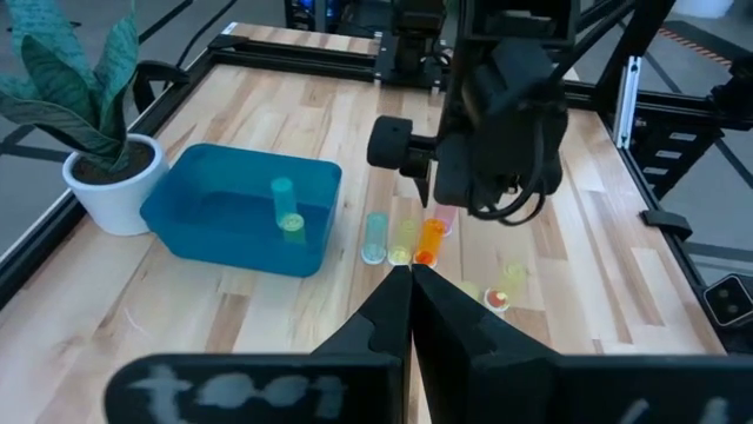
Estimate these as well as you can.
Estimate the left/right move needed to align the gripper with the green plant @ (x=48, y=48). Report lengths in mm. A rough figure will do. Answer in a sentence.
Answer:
Laterally, the green plant @ (x=48, y=48) lies away from the gripper tips by 293 mm left.
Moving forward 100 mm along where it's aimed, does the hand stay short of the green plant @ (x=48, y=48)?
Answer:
Yes.
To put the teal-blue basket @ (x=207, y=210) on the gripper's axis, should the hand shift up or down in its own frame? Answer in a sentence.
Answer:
To aim directly at the teal-blue basket @ (x=207, y=210), the end effector must shift, in its own frame, down.
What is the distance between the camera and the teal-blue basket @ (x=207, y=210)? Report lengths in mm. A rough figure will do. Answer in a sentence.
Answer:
The camera is separated from the teal-blue basket by 459 mm.
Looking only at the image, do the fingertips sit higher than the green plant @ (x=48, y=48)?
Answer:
No.
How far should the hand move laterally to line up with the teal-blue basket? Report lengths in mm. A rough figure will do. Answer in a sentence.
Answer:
The arm's lateral step to align the jaws with the teal-blue basket is 218 mm left.
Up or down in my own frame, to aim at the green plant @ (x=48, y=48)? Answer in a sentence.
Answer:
To face the green plant @ (x=48, y=48) head-on, the arm should shift in its camera frame up.
